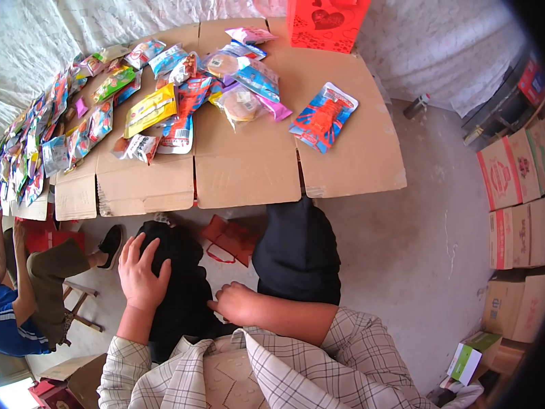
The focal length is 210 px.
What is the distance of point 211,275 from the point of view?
33.03 inches

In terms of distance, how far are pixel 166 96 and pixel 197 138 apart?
0.139 metres

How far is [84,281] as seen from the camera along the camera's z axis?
2.518 ft

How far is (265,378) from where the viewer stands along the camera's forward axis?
0.183 meters

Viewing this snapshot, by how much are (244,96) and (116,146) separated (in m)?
0.326

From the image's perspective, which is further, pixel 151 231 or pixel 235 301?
pixel 151 231

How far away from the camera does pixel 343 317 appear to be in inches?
13.39

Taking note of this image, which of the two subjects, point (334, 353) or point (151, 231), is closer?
point (334, 353)

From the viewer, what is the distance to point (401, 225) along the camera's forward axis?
0.899 meters

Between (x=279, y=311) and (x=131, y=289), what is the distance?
28.4 cm

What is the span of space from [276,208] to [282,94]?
0.277 m

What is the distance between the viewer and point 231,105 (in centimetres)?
41.4

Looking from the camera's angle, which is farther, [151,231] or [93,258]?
[93,258]

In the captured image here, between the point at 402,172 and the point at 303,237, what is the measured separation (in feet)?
1.038

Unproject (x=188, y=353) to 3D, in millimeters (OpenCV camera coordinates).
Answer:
(-113, 219, 228)

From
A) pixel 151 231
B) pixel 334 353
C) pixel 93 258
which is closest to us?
pixel 334 353

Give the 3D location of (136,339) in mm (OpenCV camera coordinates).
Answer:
(-243, 260, 270)

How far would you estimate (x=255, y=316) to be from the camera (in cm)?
34.0

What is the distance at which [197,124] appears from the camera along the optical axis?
0.423 metres

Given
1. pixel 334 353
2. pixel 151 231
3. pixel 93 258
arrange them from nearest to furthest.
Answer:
1. pixel 334 353
2. pixel 151 231
3. pixel 93 258

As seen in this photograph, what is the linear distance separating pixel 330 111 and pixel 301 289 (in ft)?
1.281

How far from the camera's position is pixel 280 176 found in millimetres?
447

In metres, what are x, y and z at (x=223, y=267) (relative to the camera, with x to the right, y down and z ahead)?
(-0.200, 0.270, 0.844)
